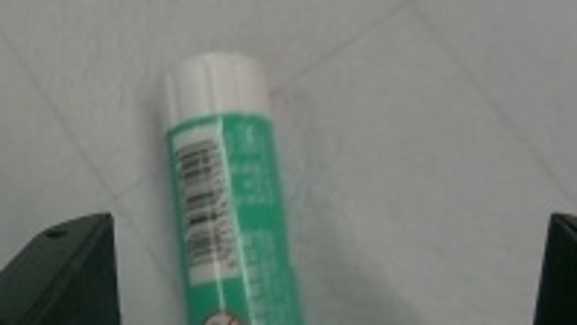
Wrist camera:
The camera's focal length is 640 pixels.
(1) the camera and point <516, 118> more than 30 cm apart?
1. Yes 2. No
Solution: 2
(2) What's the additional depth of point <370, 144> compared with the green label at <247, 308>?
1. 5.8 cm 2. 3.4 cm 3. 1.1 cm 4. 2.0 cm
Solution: 2
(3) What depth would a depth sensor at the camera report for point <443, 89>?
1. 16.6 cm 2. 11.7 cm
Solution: 1
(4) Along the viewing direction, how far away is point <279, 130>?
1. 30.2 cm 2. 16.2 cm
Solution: 2
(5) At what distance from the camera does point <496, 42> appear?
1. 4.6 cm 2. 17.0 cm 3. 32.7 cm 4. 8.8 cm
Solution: 2
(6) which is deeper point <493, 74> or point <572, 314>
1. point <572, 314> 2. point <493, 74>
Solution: 2
